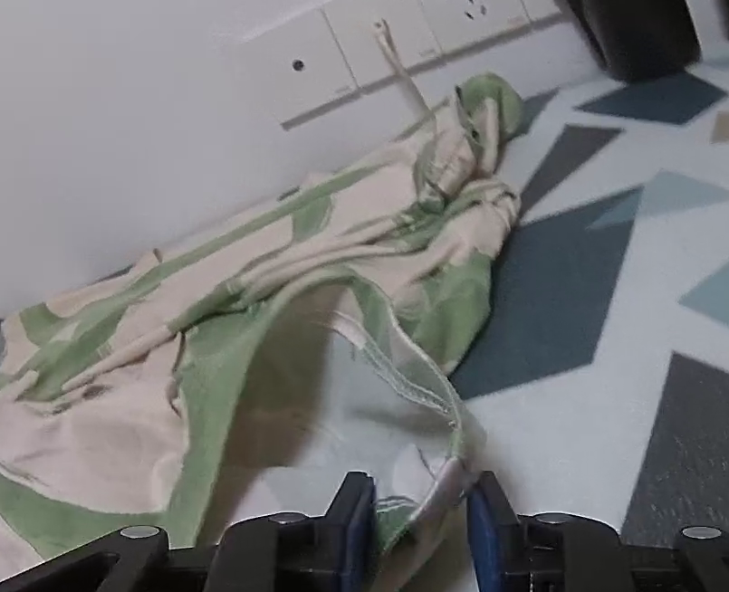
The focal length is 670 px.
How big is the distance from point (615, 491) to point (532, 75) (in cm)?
50.2

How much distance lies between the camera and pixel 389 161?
501 millimetres

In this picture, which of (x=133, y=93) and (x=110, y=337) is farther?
(x=133, y=93)

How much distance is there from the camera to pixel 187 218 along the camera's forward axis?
0.72m

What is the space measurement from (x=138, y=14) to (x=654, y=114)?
496 millimetres

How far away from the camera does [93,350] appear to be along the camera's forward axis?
43.2 centimetres

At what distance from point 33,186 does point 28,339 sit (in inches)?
9.79

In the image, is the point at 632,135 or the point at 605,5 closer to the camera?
the point at 632,135

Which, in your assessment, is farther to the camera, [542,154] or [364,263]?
[542,154]

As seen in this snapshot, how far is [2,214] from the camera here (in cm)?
74.7

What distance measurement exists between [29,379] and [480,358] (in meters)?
0.36

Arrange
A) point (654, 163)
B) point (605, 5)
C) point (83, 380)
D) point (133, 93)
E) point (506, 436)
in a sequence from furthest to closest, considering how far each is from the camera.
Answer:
point (133, 93) > point (605, 5) > point (83, 380) > point (654, 163) > point (506, 436)

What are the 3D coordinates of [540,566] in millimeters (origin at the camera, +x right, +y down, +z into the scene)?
(24, 38, 88)

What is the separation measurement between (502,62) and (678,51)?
0.564 feet

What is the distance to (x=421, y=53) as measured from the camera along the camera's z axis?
0.60m

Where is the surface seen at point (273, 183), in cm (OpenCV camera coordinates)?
(-9.3, -11.6, 68.6)

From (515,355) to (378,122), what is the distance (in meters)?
0.43

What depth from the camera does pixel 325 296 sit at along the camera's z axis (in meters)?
0.20

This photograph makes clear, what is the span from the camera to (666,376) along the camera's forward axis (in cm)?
20.9

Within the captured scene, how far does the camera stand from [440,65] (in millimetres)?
606

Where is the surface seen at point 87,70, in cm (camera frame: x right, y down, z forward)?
(-29.7, -24.1, 65.2)

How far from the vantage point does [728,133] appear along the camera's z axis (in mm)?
347

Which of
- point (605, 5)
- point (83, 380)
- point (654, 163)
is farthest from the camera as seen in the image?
point (605, 5)
